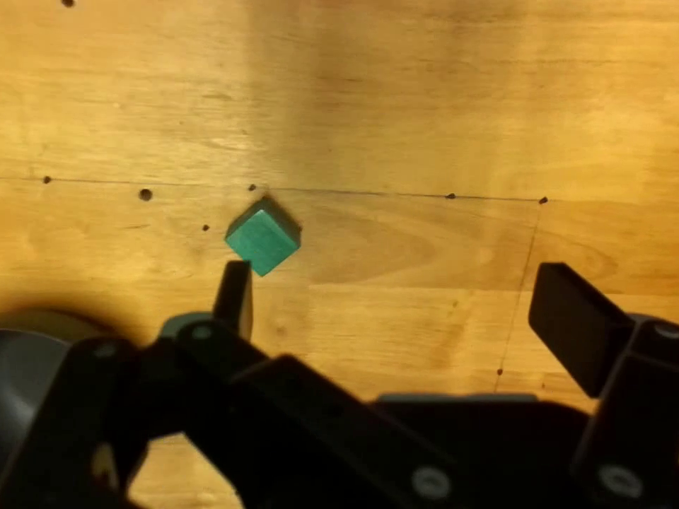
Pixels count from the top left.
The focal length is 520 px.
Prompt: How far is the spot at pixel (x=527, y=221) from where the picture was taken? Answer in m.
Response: about 0.398 metres

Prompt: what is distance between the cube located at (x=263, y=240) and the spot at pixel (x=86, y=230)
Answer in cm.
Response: about 13.8 centimetres

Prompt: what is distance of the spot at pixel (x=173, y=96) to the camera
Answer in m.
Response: about 0.348 metres

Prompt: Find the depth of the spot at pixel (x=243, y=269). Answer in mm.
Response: about 146 millimetres

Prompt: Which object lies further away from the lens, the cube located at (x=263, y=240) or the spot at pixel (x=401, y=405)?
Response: the cube located at (x=263, y=240)

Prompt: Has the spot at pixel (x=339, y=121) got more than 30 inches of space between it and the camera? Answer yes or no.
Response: no

